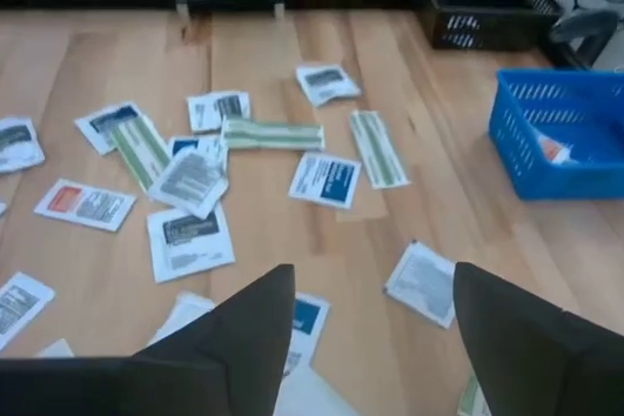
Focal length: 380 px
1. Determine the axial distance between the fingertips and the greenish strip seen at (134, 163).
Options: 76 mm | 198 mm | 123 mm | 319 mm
198 mm
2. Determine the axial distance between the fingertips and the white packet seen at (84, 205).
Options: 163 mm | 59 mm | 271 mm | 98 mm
163 mm
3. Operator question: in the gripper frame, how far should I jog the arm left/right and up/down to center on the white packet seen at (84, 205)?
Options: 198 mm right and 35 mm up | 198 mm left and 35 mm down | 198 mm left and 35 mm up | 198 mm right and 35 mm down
198 mm left and 35 mm down
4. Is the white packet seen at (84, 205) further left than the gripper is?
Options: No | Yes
Yes
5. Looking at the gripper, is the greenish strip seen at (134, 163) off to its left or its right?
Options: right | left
left
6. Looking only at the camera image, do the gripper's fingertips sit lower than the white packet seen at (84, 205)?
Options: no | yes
yes
